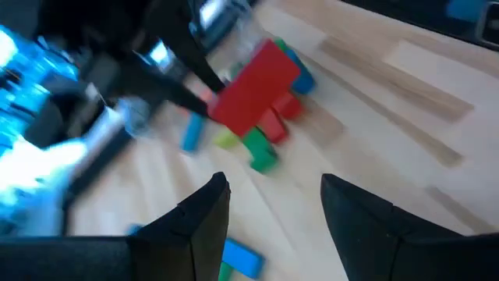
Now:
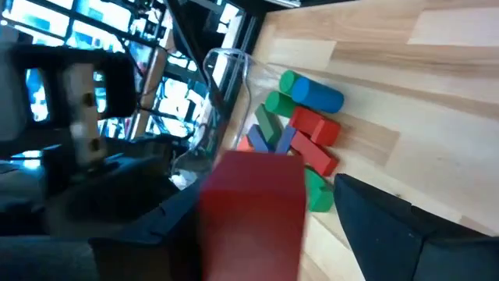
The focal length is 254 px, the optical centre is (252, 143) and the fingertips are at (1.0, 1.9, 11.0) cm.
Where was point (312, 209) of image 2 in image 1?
[250, 166]
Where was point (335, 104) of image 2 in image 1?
[305, 86]
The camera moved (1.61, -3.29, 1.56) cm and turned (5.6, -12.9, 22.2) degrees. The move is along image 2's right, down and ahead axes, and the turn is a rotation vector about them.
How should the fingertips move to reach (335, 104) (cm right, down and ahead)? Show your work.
Match in image 1: (305, 86)
Lens distortion: small
With the camera's turn undone = (305, 86) rotated by (-5.6, 12.9, -22.2) degrees = (343, 81)
Parallax in y = 81 - 104 = -23 px
Pixels from centre = 81 - 143 = -62 px
Depth = (focal length · move down - pixels from centre · move ahead) / parallax = (254 · (-3.29) - (-62) · 1.56) / (-23) = (-835.66 - (-96.72)) / (-23) = -738.94 / (-23) = 32.1 cm
Right of the camera ≈ 10.6 cm
Down from the camera ≈ -4.8 cm
Offset = (right, down, depth) - fingertips = (10.6, -4.8, 32.1) - (1.0, 1.9, 11.0) = (9.6, -6.7, 21.1) cm
Is that point where the fingertips would close? no
